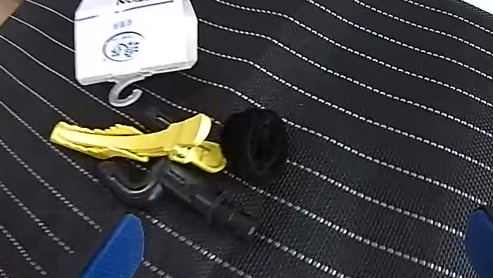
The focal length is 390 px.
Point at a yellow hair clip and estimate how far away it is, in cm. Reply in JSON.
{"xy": [137, 139], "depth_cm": 18.0}
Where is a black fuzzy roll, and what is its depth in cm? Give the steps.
Pixel: (256, 144)
Endpoints: (245, 109), (267, 186)
Size in the image = sqrt((267 - 245)^2 + (186 - 109)^2) = 80 px
True size ≈ 3.9 cm
Depth = focal length * true size / size in the image = 390 * 3.9 / 80 = 19.0 cm
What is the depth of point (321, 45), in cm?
23.3
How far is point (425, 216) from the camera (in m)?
0.179
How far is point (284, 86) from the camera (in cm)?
21.8
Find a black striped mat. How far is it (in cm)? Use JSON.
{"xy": [334, 263], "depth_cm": 16.9}
